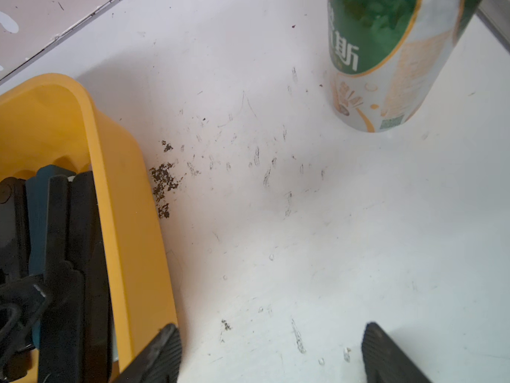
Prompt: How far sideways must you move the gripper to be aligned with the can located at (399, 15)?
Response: 1.8 in right

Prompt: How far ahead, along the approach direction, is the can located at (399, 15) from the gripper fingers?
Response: roughly 2.0 in

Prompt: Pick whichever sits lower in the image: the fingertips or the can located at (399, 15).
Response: the fingertips

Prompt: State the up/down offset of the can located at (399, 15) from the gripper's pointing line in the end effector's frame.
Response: 4.0 in up

